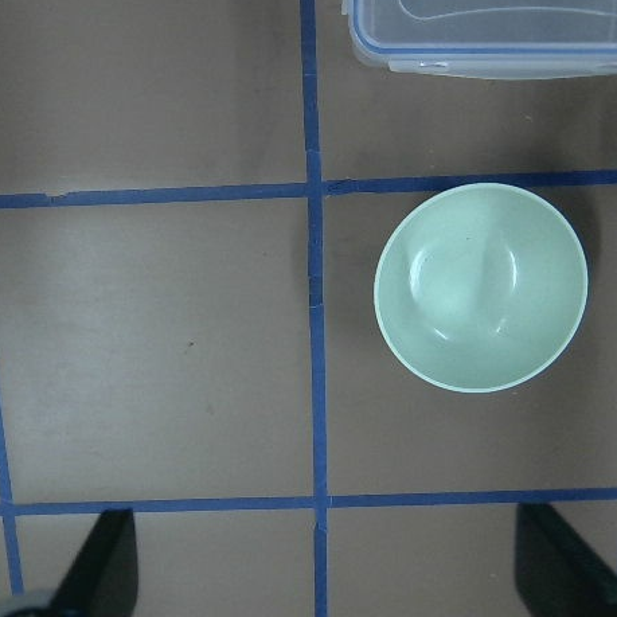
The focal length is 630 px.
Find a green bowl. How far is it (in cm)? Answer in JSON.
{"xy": [480, 280], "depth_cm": 44.6}
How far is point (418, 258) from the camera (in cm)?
44.4
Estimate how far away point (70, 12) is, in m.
0.422
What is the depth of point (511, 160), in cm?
43.5
